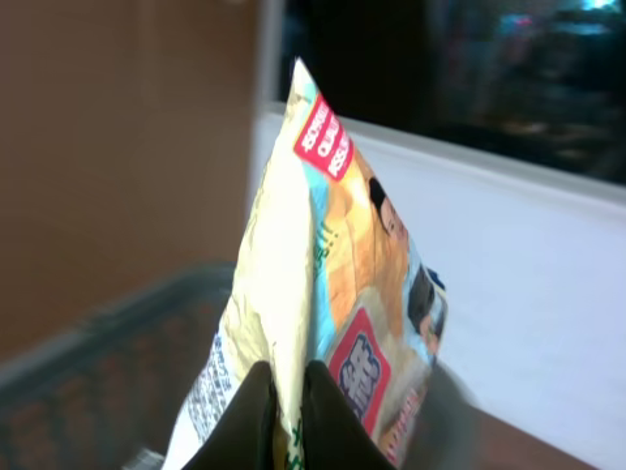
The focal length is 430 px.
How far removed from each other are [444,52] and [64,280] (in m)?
0.587

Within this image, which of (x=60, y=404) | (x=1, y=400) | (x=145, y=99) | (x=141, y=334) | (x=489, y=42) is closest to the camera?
(x=1, y=400)

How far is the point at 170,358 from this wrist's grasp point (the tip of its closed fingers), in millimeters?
380

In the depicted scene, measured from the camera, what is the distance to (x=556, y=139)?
57.4 cm

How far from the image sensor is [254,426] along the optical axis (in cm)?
6.7

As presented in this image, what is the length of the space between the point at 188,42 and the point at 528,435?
0.748 m

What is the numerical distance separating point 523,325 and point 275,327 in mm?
602

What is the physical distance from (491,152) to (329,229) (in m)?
0.578

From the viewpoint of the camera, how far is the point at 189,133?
599 millimetres

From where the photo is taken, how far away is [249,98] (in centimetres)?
69.0

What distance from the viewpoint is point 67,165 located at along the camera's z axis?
0.458m

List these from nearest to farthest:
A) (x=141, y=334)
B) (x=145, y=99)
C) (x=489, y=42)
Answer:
(x=141, y=334)
(x=145, y=99)
(x=489, y=42)

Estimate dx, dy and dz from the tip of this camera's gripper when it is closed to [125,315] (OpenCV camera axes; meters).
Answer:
(-0.162, 0.039, 0.277)

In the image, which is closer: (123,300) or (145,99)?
(123,300)

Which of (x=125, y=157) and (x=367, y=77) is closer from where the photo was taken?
(x=125, y=157)

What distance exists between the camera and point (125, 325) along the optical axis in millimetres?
374

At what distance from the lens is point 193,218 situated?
2.157ft

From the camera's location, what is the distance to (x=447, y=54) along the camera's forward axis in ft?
1.984

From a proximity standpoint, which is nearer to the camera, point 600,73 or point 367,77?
point 600,73

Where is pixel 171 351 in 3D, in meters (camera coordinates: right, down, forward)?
(-0.148, 0.122, 0.432)

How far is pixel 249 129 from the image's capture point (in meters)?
0.714

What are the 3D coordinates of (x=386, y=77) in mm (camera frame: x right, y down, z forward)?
(111, -241, 657)

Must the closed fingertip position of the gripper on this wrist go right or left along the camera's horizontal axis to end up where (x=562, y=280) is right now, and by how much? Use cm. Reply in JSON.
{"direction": "right", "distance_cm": 32.3}

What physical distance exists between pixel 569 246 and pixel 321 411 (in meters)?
0.566

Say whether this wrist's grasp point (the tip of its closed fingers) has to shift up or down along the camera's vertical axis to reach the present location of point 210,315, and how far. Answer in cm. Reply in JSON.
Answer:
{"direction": "down", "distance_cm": 5.3}

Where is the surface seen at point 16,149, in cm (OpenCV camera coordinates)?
(-30.1, -8.7, 40.6)

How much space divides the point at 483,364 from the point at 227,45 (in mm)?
610
